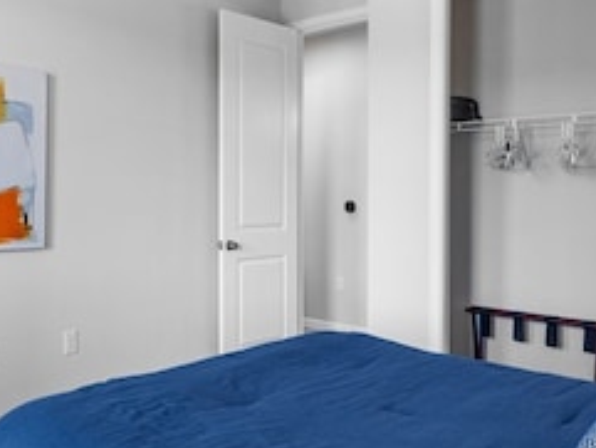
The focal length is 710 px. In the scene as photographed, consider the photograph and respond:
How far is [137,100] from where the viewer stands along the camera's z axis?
12.1ft

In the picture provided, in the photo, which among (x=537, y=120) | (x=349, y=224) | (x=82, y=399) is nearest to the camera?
(x=82, y=399)

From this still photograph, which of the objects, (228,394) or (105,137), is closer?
(228,394)

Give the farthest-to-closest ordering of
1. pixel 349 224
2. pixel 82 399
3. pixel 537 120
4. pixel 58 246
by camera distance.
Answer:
pixel 349 224 > pixel 537 120 > pixel 58 246 > pixel 82 399

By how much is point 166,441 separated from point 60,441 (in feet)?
0.73

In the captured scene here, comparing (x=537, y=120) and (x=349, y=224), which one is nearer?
(x=537, y=120)

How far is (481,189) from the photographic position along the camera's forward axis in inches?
167

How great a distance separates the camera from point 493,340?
161 inches

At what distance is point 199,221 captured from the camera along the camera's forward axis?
405 cm

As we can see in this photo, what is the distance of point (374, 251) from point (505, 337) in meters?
0.90

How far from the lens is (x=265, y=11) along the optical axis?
4555 millimetres

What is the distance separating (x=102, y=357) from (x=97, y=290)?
1.15ft

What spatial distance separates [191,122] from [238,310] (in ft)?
3.69

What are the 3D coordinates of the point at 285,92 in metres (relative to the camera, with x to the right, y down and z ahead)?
(-0.10, -0.81, 4.42)

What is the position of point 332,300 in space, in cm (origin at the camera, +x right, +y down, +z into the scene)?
(24, 62, 598)

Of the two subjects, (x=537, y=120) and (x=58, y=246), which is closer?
(x=58, y=246)

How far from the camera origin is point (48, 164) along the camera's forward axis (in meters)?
3.24

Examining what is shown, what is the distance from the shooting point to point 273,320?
4.40 m

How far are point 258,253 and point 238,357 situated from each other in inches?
86.6

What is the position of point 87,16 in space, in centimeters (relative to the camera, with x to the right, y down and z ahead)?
(-106, -104, 342)

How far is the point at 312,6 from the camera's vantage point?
456 cm

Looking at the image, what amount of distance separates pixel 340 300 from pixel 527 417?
167 inches

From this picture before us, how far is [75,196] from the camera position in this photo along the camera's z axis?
3.39 m
